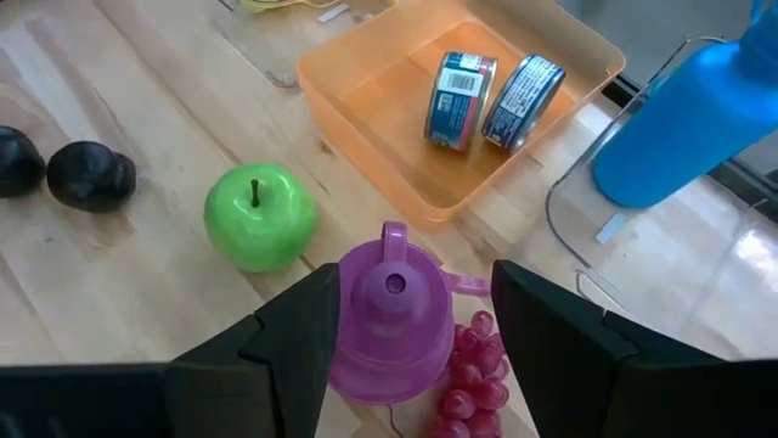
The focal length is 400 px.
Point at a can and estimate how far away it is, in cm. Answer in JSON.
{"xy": [466, 72], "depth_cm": 31.8}
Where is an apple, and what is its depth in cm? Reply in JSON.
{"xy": [260, 205], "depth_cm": 27.6}
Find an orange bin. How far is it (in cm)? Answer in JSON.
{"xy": [366, 73], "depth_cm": 40.5}
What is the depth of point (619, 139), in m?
0.346
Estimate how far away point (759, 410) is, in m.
0.039
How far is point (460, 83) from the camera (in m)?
0.316
